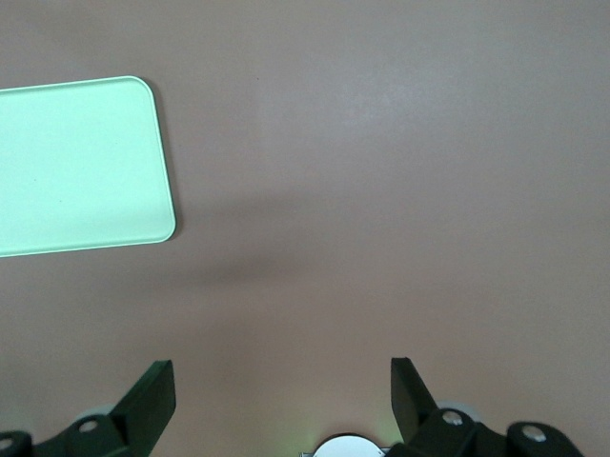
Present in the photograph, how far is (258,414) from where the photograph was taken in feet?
2.30

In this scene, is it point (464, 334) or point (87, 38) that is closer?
point (87, 38)

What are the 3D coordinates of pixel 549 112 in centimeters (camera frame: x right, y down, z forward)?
(37.5, -18.2, 56.6)

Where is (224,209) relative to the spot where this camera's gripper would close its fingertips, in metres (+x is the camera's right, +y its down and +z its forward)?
(-0.127, -0.093, 0.449)

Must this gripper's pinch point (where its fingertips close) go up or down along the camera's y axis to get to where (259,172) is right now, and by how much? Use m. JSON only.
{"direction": "up", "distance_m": 0.153}

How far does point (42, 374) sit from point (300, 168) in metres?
0.62

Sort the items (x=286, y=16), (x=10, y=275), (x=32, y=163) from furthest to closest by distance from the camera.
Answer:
(x=10, y=275) → (x=32, y=163) → (x=286, y=16)

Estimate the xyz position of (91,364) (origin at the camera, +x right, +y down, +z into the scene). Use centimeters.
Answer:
(-40.5, 25.2, 68.4)

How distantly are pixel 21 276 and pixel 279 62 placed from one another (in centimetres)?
58.1

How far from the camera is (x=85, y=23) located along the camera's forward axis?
1.813 ft

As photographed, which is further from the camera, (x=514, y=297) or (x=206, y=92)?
(x=514, y=297)

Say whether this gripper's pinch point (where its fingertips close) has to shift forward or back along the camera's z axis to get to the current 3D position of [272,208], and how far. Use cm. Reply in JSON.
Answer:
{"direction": "forward", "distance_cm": 44.7}

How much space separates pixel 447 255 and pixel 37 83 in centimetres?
71.6

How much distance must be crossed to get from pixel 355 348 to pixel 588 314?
41.3 centimetres

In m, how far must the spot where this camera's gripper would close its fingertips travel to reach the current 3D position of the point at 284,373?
0.56

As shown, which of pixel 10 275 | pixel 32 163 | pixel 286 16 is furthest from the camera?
pixel 10 275

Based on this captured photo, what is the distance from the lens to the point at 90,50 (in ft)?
1.84

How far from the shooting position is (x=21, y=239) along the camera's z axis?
62.5cm

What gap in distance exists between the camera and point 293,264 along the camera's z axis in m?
0.63

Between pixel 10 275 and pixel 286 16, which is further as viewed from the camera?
pixel 10 275

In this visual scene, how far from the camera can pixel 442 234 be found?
0.61 meters

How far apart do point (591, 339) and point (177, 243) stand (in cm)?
74.7

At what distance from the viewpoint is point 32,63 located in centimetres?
56.7

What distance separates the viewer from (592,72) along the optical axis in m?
0.55

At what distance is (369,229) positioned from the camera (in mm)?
615

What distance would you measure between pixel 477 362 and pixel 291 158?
494 mm

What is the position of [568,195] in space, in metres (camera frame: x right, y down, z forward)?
(0.425, -0.056, 0.594)
